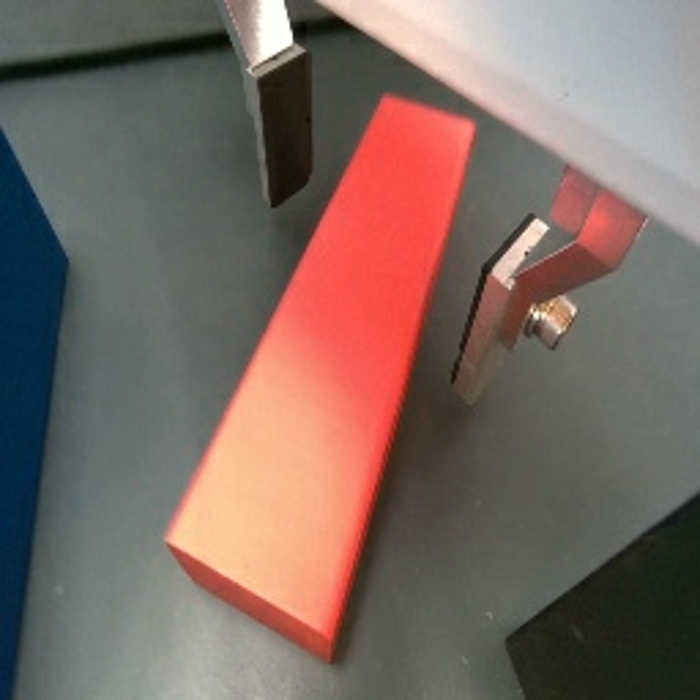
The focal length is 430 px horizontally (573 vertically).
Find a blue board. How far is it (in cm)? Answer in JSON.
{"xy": [34, 261], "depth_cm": 13.8}
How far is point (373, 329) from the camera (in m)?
0.121
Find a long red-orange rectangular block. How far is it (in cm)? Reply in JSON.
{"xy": [274, 518], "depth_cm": 9.6}
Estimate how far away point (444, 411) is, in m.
0.139
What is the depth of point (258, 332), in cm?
15.1
